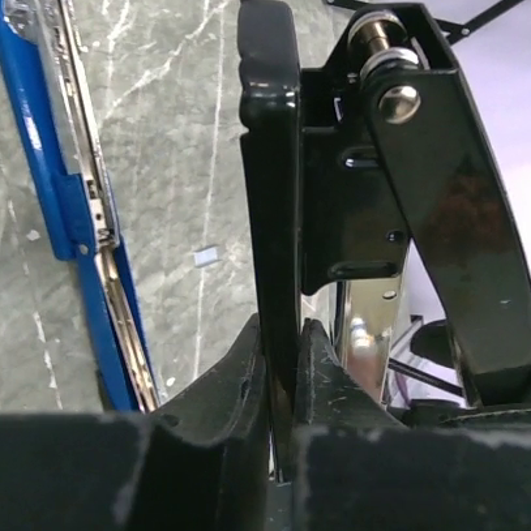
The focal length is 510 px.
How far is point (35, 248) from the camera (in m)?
0.282
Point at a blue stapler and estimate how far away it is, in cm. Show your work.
Position in the image: (30, 18)
Opposite edges: (41, 203), (110, 184)
Size in pixels = sqrt((110 - 41)**2 + (203 - 184)**2) = 72 px
Physical size ~ 3.9 cm
Distance from the camera = focal length * physical size / size in pixels = 510 * 3.9 / 72 = 27.6 cm
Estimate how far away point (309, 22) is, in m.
0.560
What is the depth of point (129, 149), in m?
0.341
